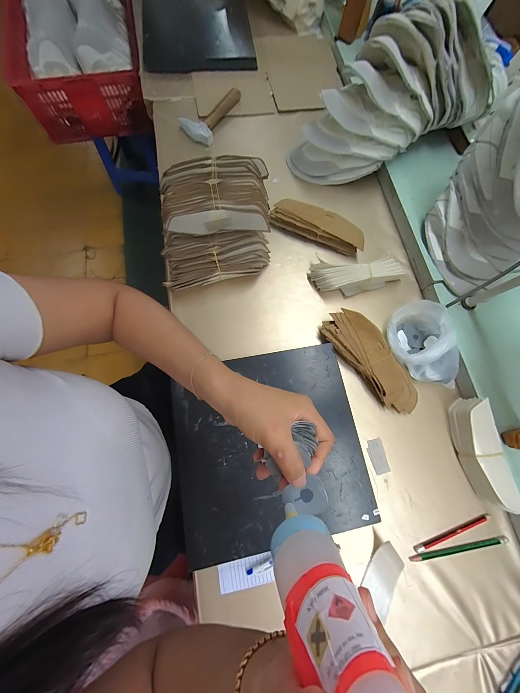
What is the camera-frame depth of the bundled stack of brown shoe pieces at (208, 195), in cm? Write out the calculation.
Edges: (160, 195), (267, 195)
Physical size across the view ~ 20.4 cm
Size in pixels = 267 - 160 = 107 px
Focal length ~ 250 px
Depth = focal length * physical size / size in pixels = 250 * 20.4 / 107 = 47.7 cm
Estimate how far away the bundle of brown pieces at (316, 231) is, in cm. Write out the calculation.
Edges: (271, 209), (364, 246)
Physical size across the view ~ 22.0 cm
Size in pixels = sqrt((364 - 271)**2 + (246 - 209)**2) = 100 px
Depth = focal length * physical size / size in pixels = 250 * 22.0 / 100 = 55.0 cm
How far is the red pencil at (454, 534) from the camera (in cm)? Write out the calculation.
Edges: (414, 551), (487, 516)
Physical size across the view ~ 13.4 cm
Size in pixels = sqrt((487 - 414)**2 + (551 - 516)**2) = 81 px
Depth = focal length * physical size / size in pixels = 250 * 13.4 / 81 = 41.4 cm
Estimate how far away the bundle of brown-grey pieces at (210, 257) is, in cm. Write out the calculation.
Edges: (164, 262), (269, 257)
Physical size across the view ~ 21.2 cm
Size in pixels = sqrt((269 - 164)**2 + (262 - 257)**2) = 105 px
Depth = focal length * physical size / size in pixels = 250 * 21.2 / 105 = 50.5 cm
